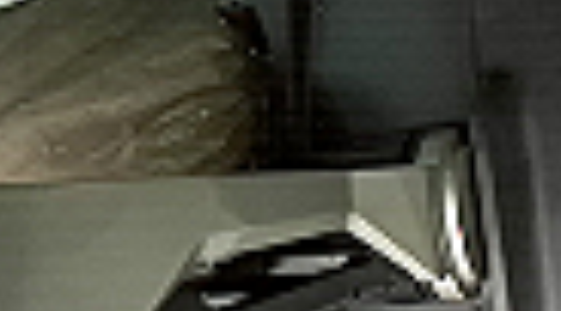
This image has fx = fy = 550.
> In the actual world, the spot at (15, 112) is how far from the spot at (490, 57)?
13.0 inches.
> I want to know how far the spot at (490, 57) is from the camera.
16.0 inches.
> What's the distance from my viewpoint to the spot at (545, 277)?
14.3 inches.
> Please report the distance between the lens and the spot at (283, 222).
9.4 inches.
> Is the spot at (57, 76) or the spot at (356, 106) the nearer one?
The spot at (57, 76).
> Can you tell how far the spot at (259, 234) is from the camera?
8.9 inches.
